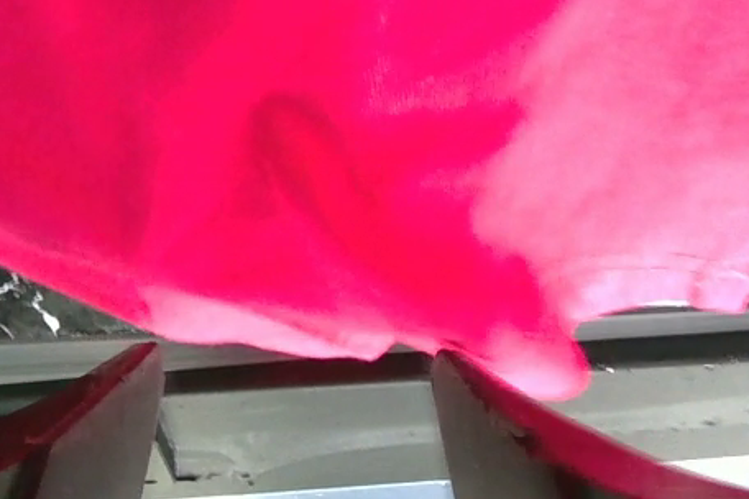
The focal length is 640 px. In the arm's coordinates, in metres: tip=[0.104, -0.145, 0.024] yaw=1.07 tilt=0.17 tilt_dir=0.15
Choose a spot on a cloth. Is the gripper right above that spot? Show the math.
Cloth: pixel (319, 117)
Where the gripper would land: (292, 318)
Gap right in the picture ≈ 0.005 m
Gap up in the picture ≈ 0.062 m
Picture right, in the arm's axes = (cos(yaw), sin(yaw)) = (cos(1.07), sin(1.07)) = (0.480, 0.877)
Picture up, in the arm's axes = (-sin(yaw), cos(yaw)) = (-0.877, 0.480)
Move = gap right × picture right + gap up × picture up = 0.005 × (0.480, 0.877) + 0.062 × (-0.877, 0.480) = (-0.052, 0.034) m
Target = tip + move = (0.104, -0.145) + (-0.052, 0.034) = (0.052, -0.111) m
Length of the move = √((-0.052)² + 0.034²) = 0.062 m
Lined up (within 0.02 m)? 0.062 ≥ 0.02, so no
